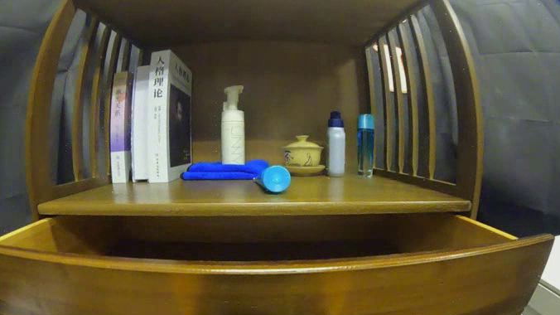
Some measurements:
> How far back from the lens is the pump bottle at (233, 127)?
481 millimeters
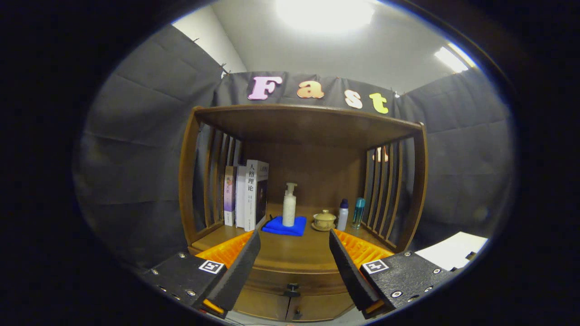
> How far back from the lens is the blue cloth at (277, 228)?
439 millimeters
